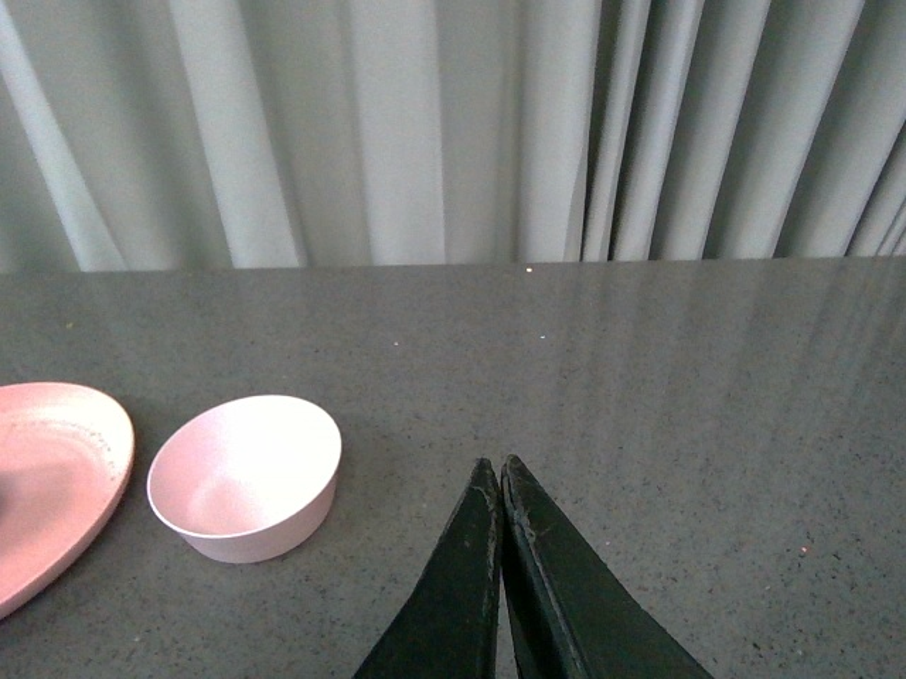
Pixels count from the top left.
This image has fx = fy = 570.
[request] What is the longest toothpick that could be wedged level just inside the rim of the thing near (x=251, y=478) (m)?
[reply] 0.11
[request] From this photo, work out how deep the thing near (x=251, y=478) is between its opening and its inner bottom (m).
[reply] 0.04
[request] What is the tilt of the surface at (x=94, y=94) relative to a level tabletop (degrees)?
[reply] 86
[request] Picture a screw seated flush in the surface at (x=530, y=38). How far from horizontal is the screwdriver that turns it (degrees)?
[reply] 7
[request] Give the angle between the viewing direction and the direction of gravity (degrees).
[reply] 58
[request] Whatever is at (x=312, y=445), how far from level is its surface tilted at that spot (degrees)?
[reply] 62
